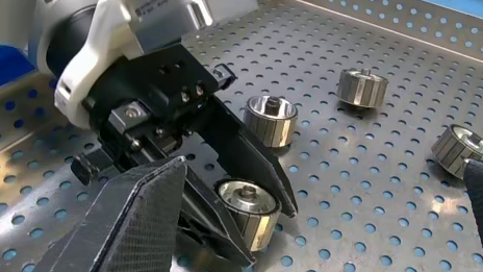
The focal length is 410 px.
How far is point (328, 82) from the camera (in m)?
0.337
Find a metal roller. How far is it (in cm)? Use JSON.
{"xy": [460, 144], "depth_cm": 25.2}
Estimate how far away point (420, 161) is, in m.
0.276
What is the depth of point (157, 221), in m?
0.083
